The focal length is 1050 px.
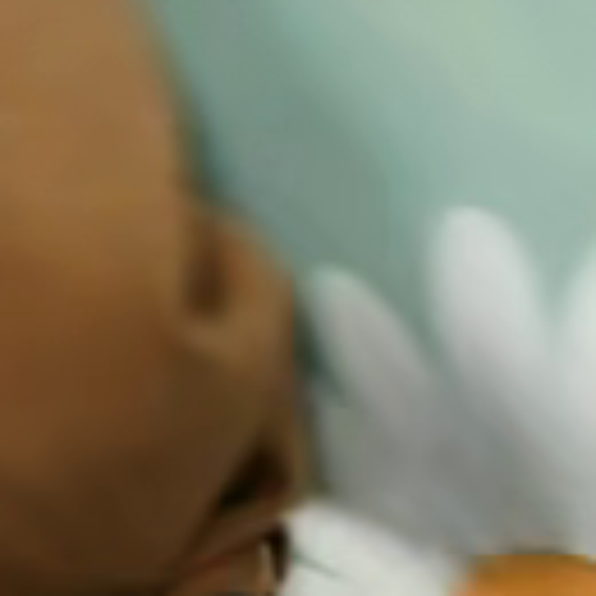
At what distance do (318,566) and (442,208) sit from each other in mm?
65

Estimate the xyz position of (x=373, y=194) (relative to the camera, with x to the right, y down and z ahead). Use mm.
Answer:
(9, -12, 129)

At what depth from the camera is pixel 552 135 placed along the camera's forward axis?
0.370 ft

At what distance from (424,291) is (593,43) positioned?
0.116 ft

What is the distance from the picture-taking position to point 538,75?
0.111m

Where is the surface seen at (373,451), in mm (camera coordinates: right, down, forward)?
(10, 21, 147)

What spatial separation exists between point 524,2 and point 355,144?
26mm

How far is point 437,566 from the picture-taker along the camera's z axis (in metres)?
0.147

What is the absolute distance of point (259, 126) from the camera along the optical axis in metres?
0.135

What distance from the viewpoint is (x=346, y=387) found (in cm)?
14.5

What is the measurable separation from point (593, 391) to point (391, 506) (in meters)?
0.038

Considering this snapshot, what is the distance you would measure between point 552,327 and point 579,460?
1.7cm

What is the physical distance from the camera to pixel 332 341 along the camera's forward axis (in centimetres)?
14.3

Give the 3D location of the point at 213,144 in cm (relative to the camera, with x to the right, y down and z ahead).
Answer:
(-1.1, -2.0, 13.9)

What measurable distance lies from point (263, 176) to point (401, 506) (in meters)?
0.049

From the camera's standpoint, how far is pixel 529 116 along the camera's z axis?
11.4 centimetres

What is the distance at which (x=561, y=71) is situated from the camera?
110 millimetres

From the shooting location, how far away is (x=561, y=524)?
0.131 metres
